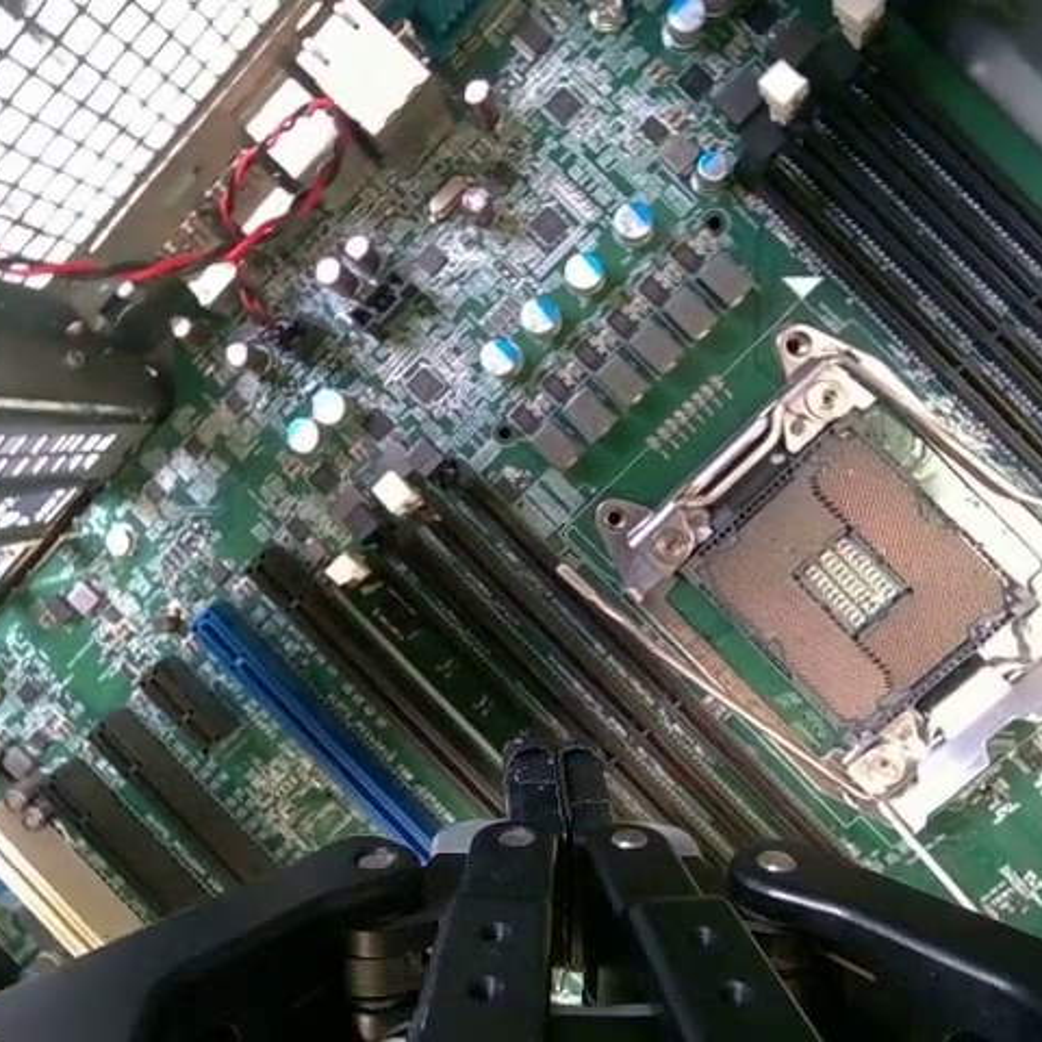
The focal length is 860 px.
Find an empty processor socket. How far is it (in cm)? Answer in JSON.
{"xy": [860, 574], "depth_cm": 19.4}
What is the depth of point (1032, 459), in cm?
18.2
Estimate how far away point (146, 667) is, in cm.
22.2
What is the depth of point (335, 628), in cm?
20.3
